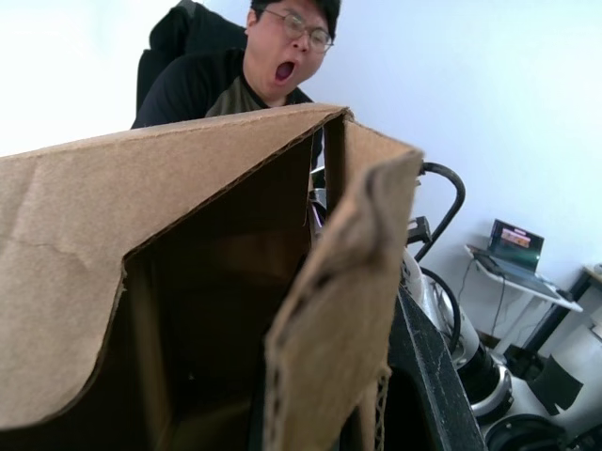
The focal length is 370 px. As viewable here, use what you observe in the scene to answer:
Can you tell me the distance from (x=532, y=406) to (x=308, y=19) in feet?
2.565

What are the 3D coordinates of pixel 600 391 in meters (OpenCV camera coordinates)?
(0.245, 0.137, 0.298)

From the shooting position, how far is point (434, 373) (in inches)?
2.64

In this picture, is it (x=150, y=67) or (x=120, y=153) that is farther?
(x=150, y=67)

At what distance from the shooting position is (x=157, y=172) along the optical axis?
5.8 cm

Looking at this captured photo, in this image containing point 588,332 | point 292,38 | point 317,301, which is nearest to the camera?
point 317,301

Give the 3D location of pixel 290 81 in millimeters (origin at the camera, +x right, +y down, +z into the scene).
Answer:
(-25, -331, 859)

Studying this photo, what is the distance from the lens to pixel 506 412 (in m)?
0.327

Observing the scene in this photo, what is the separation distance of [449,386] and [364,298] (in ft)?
0.079

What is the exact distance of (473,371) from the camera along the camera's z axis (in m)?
0.322

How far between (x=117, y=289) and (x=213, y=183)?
0.071 ft

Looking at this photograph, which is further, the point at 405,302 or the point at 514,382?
the point at 514,382

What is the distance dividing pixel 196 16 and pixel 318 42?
332 mm

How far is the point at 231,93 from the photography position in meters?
0.875

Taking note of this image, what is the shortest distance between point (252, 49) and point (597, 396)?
0.845 m

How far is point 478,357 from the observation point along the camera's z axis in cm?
32.2

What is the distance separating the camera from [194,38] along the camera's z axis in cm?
91.9

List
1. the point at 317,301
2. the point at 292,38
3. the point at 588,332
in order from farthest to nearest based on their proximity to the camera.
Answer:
the point at 292,38, the point at 588,332, the point at 317,301

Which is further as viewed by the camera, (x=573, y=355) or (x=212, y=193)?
(x=573, y=355)

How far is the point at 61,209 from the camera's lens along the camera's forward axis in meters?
0.056

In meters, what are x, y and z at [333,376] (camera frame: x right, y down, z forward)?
(0.005, 0.025, 0.060)

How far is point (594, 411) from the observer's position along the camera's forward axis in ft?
0.988
